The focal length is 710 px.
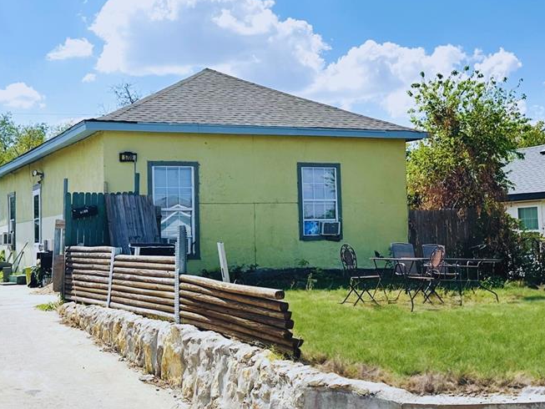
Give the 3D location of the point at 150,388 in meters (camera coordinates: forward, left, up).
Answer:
(7.08, 1.22, -1.85)

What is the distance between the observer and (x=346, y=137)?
14471 mm

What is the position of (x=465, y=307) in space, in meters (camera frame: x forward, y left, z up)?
(9.17, -2.51, -1.34)

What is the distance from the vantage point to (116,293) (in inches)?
370

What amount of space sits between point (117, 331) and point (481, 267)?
8.42 m

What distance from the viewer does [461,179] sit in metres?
15.7

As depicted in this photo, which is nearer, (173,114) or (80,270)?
(80,270)

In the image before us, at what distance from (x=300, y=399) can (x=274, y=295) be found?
0.96 metres

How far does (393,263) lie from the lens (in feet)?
45.0

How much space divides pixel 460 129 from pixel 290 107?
3.79 metres

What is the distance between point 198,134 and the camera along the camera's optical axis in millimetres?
13513

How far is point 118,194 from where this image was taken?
1225cm

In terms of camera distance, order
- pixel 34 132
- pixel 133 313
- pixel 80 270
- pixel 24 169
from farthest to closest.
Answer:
1. pixel 34 132
2. pixel 24 169
3. pixel 80 270
4. pixel 133 313

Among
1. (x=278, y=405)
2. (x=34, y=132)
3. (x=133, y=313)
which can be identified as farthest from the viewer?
(x=34, y=132)

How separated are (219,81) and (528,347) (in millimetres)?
11419

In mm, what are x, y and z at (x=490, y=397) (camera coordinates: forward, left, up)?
(4936, -1530, -1357)

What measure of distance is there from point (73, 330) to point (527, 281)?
8059 mm

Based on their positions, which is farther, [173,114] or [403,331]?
[173,114]

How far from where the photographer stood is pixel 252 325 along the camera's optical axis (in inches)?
239

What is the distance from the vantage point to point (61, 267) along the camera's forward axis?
11.7 m

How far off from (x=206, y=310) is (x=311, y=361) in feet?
5.19

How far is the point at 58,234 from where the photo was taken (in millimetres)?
13624

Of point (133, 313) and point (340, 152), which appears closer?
point (133, 313)
